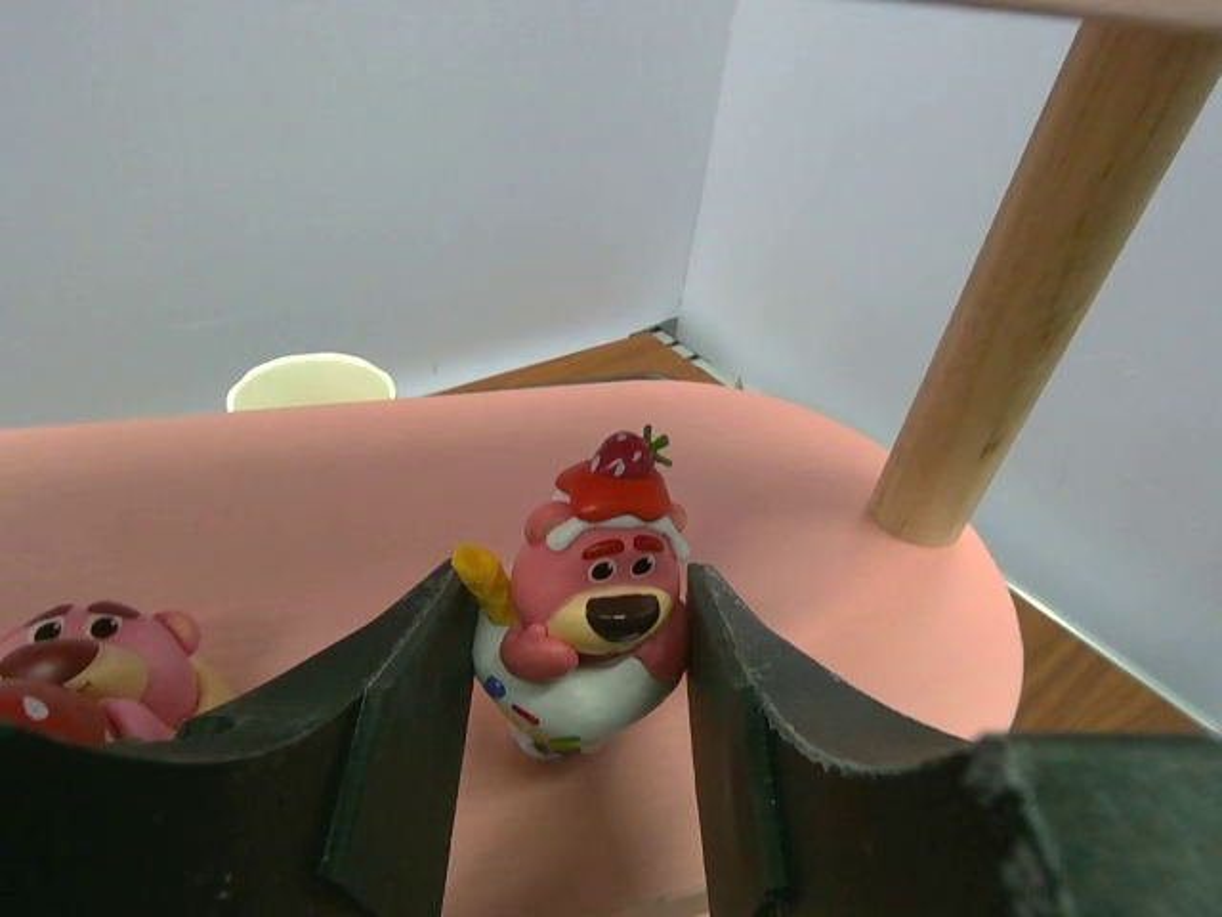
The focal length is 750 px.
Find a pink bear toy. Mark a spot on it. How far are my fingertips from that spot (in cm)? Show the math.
Where the fingertips would meet: at (582, 587), depth ≈ 14.8 cm
Pink bear toy: at (579, 654), depth ≈ 12.5 cm
Forward = object depth - fingertip depth = 12.5 - 14.8 = -2.3 cm
Right of the fingertips ≈ 0.1 cm
Down from the fingertips ≈ 0.7 cm
Total distance = √(forward² + right² + down²) = √((-2.3)² + 0.1² + 0.7²) = 2.4 cm
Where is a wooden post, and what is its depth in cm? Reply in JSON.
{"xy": [1135, 85], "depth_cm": 15.1}
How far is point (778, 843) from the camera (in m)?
0.064
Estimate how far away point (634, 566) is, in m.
0.118
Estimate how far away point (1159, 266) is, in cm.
43.1
